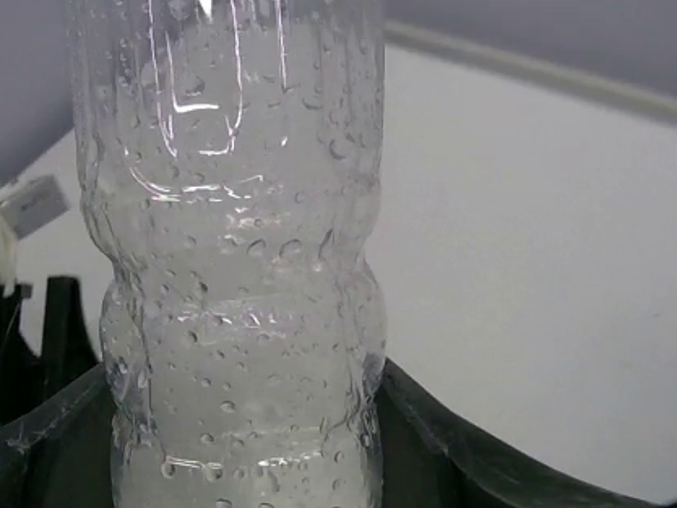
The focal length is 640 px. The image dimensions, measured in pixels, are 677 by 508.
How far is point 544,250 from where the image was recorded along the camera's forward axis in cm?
53.3

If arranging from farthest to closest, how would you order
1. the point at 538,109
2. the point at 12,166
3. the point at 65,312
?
the point at 12,166 > the point at 538,109 > the point at 65,312

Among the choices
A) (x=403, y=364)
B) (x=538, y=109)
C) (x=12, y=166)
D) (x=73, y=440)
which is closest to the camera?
(x=73, y=440)

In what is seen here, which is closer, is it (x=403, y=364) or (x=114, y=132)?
(x=114, y=132)

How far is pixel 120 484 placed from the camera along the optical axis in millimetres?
118

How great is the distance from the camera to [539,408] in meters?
0.453

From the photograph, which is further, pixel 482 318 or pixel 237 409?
pixel 482 318

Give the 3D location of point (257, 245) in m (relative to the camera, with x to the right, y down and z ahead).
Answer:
(-0.014, -0.001, 0.110)

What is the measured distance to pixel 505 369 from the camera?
475mm

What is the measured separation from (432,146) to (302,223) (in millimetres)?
527

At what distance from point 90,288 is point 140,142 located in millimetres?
516

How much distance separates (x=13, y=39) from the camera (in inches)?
27.41

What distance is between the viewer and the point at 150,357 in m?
0.111

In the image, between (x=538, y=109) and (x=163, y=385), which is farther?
(x=538, y=109)

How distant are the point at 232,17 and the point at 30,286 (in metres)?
0.301

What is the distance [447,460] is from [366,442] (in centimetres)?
3.9

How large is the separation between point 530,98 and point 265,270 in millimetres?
585

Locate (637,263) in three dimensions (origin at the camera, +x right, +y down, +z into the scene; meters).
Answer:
(0.226, 0.008, 0.513)

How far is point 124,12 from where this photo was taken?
10.1 cm

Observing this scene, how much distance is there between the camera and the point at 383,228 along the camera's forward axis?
1.875 feet

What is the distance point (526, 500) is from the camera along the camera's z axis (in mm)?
69

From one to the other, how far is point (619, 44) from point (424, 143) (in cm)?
20.8

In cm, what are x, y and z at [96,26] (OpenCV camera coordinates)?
(-3.9, -3.7, 10.3)
